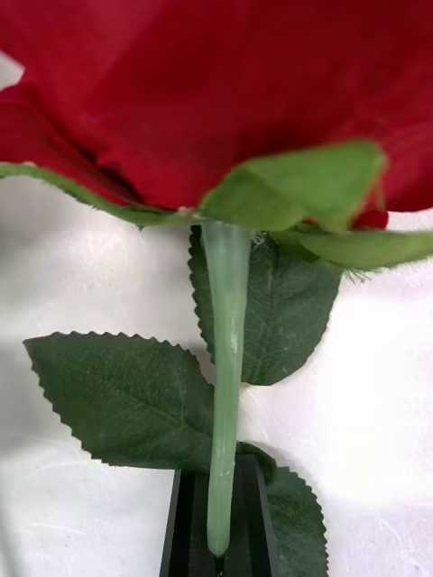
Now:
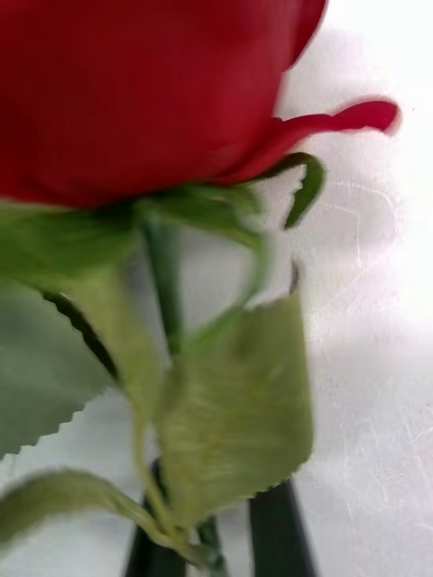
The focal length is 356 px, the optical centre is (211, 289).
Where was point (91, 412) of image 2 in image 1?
out of view
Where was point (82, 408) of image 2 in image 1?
out of view
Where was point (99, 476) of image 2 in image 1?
out of view
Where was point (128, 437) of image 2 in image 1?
out of view
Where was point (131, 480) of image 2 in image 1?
out of view
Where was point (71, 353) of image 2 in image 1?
out of view
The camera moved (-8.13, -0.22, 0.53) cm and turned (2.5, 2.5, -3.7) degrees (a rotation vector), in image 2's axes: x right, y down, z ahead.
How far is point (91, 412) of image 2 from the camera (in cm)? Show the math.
Same point in image 1: out of view, so can't triangulate
Depth ≈ 9.6 cm
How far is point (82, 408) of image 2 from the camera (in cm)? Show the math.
Same point in image 1: out of view, so can't triangulate
Depth ≈ 9.4 cm
